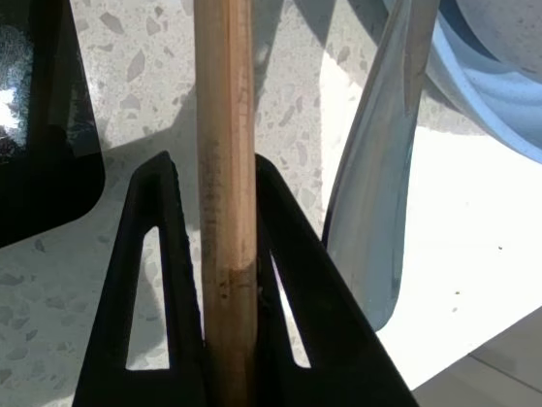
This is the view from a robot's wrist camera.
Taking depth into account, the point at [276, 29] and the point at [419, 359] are 11.4 cm apart.
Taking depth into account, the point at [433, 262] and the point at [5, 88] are 13.0 cm apart.
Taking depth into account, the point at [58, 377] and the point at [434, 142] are 11.3 cm apart.
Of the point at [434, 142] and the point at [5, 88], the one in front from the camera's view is the point at [5, 88].
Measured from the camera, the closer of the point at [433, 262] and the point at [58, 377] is the point at [58, 377].
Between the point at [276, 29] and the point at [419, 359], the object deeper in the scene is the point at [419, 359].
